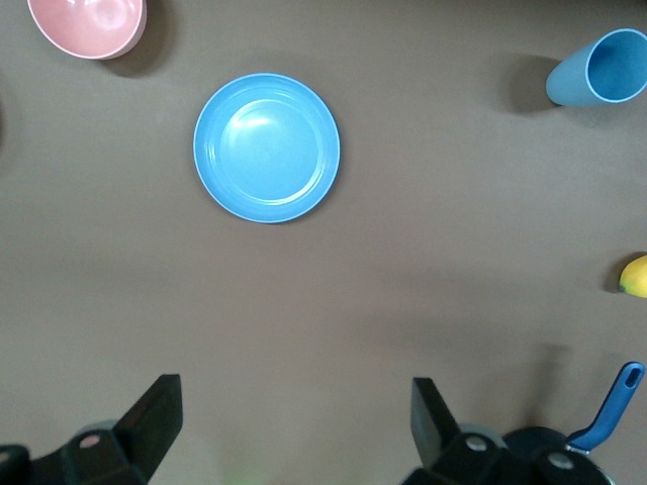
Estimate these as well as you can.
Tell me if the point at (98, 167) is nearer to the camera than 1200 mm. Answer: Yes
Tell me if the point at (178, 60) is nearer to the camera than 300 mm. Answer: No
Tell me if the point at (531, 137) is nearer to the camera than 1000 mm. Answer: Yes
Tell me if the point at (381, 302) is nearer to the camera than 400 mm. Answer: No
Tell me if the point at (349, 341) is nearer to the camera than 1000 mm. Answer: Yes
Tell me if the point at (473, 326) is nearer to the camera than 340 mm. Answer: No
